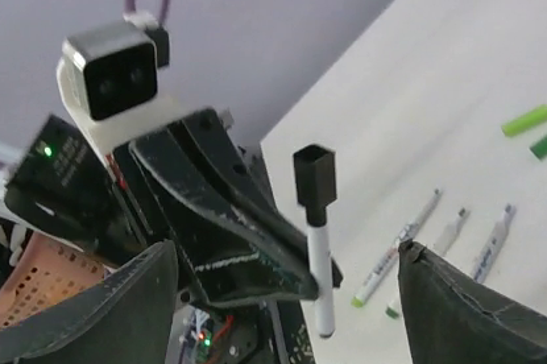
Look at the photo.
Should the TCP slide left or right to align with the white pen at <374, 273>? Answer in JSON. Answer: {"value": "right"}
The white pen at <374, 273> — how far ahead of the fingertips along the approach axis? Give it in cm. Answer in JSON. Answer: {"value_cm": 16.1}
